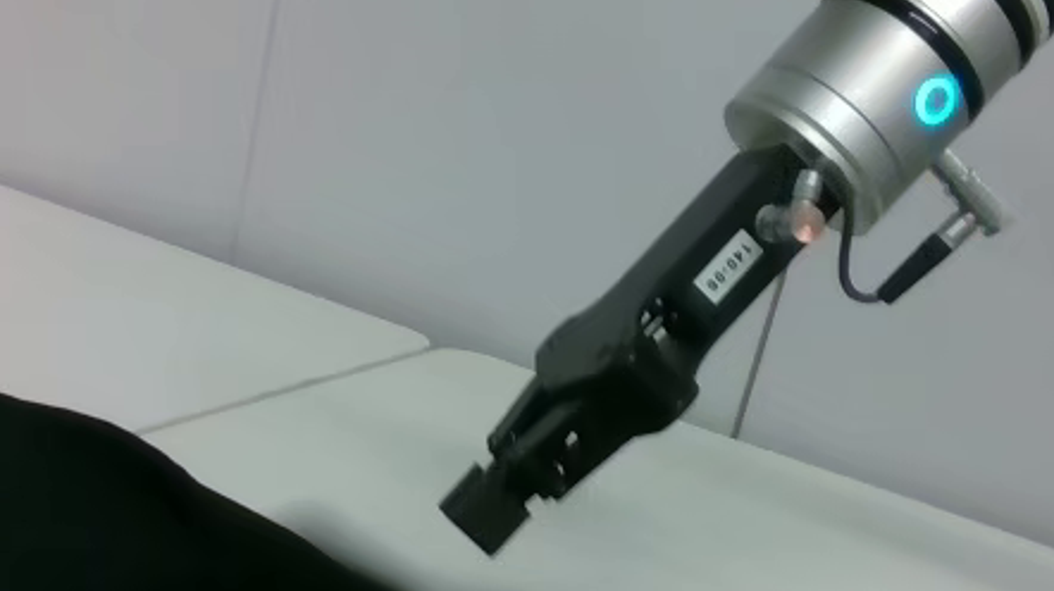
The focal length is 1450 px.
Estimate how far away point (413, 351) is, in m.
0.883
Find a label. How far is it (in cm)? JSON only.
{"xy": [740, 256], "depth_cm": 44.6}
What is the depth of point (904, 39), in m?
0.442
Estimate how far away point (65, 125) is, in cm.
101.2
